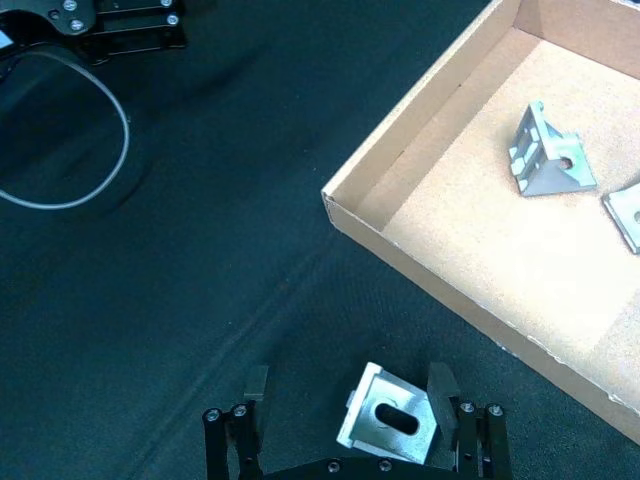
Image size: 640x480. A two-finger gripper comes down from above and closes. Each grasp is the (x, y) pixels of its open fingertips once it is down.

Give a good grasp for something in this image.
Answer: [[513, 108], [567, 217]]

